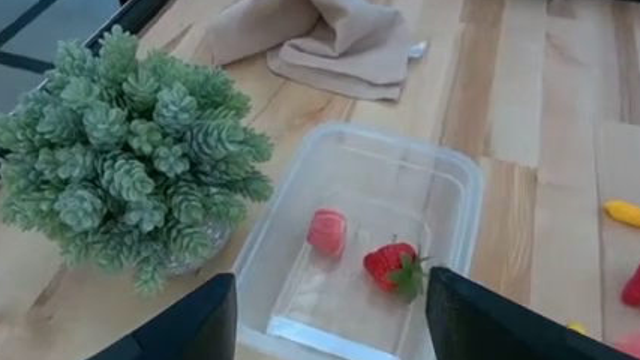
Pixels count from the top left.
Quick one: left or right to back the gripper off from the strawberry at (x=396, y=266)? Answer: left
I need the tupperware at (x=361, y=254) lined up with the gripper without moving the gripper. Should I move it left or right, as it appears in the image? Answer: left
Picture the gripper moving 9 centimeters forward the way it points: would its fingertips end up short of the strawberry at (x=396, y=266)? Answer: Yes.
